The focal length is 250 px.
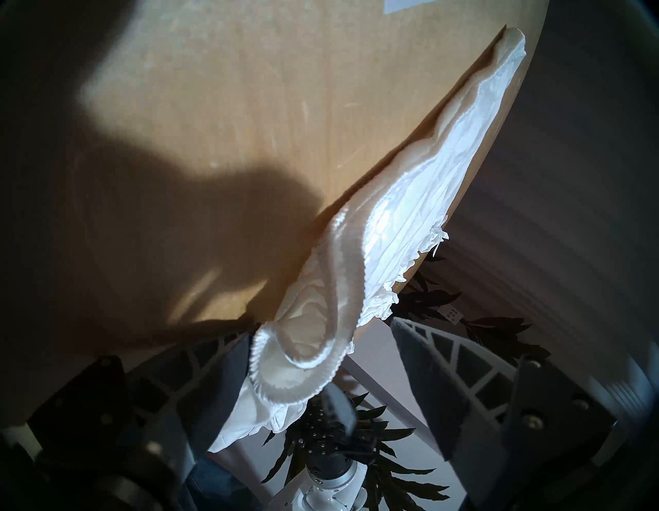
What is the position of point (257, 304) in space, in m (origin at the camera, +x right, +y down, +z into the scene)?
(-0.030, 0.022, 0.110)

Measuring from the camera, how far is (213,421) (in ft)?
0.25

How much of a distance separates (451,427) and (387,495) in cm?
136.4

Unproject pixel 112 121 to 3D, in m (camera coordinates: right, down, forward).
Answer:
(-0.034, -0.021, 0.033)

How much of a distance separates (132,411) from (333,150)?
0.09 meters

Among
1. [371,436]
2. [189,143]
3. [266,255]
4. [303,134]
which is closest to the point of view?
[189,143]

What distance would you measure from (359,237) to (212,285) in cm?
6.0

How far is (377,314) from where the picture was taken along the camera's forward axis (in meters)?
0.35

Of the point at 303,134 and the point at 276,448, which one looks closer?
the point at 303,134

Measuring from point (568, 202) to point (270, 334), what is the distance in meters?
1.13

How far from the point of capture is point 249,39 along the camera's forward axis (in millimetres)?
41

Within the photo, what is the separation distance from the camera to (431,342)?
92 millimetres

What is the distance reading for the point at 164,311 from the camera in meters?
0.07

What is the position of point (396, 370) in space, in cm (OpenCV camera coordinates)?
(28.1, 46.8, 97.2)

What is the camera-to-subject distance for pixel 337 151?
0.08 m

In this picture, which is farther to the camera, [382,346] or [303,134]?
[382,346]

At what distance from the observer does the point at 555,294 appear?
1.01 m

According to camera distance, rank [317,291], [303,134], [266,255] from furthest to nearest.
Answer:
[317,291], [266,255], [303,134]

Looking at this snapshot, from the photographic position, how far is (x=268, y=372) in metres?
0.11

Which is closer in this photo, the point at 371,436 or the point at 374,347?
the point at 371,436

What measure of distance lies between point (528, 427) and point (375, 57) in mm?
105

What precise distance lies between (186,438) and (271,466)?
4.463 feet

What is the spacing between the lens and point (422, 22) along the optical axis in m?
0.07
